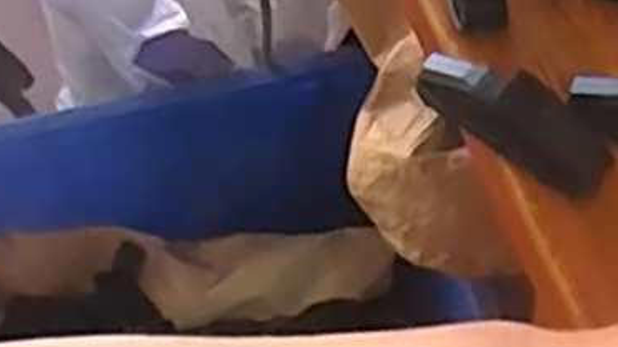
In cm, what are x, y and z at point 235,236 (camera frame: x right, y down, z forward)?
(-5.8, 5.0, 92.4)

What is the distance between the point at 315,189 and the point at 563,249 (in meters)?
0.569

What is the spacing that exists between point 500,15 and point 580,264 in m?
0.102

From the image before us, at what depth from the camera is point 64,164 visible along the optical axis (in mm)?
826

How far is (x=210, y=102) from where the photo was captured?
2.618ft

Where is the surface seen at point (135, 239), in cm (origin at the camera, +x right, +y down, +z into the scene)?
(-13.5, 5.2, 91.0)

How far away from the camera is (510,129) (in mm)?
380

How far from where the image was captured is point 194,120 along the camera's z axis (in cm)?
81.7

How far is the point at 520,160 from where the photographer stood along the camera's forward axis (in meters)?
0.383

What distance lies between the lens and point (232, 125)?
0.828 m

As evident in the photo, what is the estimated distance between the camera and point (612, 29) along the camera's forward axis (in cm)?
41.7

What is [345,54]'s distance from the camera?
30.84 inches

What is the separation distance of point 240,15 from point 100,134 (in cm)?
13.3

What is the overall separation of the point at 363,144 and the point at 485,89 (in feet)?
0.747

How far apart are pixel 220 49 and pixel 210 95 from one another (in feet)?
0.108

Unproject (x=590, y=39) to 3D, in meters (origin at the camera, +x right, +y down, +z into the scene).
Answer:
(0.105, -0.050, 0.417)

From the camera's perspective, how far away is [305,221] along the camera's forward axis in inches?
37.24
